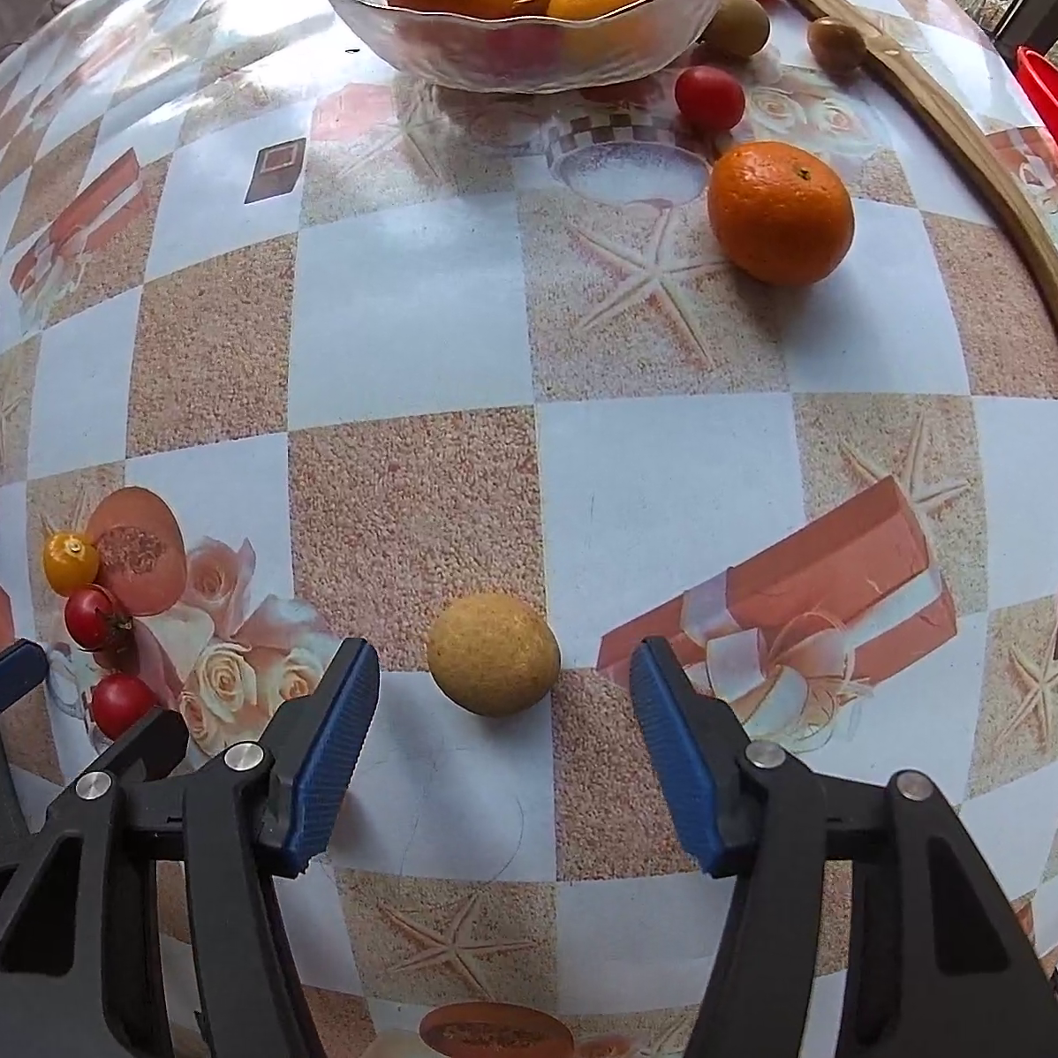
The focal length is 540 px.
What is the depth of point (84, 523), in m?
0.148
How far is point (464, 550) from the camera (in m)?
0.131
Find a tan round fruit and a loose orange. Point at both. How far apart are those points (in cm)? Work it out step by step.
Tan round fruit: at (492, 654), depth: about 10.6 cm
Loose orange: at (779, 213), depth: about 9.6 cm
Gap across the image: about 11.4 cm
Depth gap = 10.6 - 9.6 = 1.0 cm
Straight-line distance = sqrt(gap across the image^2 + depth gap^2) = sqrt(11.4^2 + 1.0^2) = 11.4 cm
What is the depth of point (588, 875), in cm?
12.2
